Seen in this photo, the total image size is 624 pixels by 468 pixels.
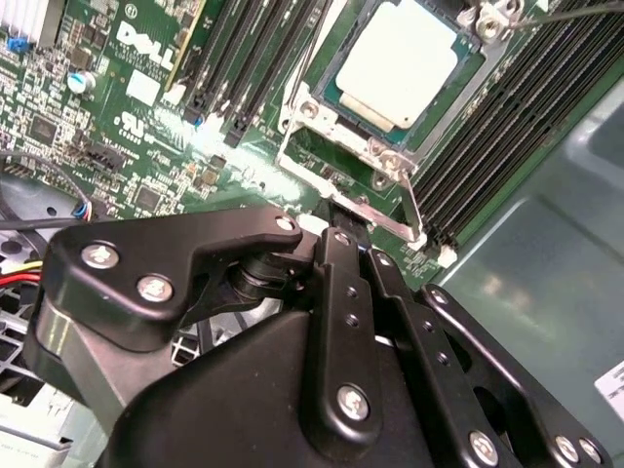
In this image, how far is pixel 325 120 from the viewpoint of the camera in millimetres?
182

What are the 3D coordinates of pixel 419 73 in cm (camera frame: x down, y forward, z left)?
(-6.9, 16.9, -4.8)

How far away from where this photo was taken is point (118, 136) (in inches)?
7.55

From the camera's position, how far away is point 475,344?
10.8 cm

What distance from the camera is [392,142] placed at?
187 millimetres

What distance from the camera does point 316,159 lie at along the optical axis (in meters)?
0.196

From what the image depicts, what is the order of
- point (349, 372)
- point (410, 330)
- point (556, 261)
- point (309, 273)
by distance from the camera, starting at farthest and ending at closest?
point (556, 261)
point (309, 273)
point (410, 330)
point (349, 372)

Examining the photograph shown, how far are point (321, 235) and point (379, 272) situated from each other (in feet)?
0.075

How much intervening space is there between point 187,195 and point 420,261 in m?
0.136

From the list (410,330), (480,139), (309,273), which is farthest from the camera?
(480,139)

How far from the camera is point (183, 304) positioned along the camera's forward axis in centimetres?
7.2

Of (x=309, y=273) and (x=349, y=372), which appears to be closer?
(x=349, y=372)

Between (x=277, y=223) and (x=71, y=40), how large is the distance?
0.453ft

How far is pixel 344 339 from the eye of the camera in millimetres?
78

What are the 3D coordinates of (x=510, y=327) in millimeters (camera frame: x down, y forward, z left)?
(42, 167, -87)

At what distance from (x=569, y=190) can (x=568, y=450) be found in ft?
0.419

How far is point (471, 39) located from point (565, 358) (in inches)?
5.28

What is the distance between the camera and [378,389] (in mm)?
71

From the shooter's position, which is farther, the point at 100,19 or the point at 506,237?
the point at 506,237

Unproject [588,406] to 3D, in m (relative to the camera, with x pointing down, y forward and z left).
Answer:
(0.057, 0.124, -0.090)

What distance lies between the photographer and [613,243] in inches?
5.62

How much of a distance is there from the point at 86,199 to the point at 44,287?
137 millimetres

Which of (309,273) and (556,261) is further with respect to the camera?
(556,261)
